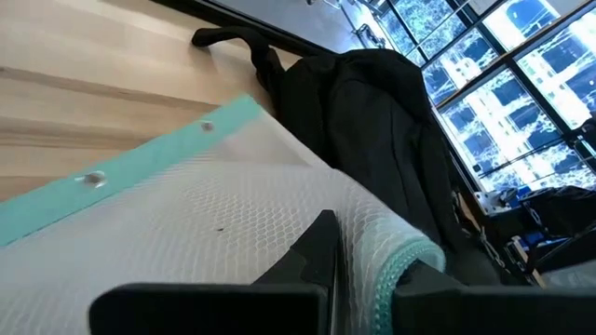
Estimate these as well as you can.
Give me the depth of point column 43, row 93.
Answer:
~9.3 inches
Distance of point column 513, row 40 from the lens?
Answer:
~99.9 inches
Need depth of point column 268, row 50 from the camera.
Answer:
~15.2 inches
Which is at less depth: point column 530, row 102 or point column 378, row 144?
Answer:
Point column 378, row 144
How far is point column 502, row 155 from where the picture was taken?
Answer:
~106.8 inches
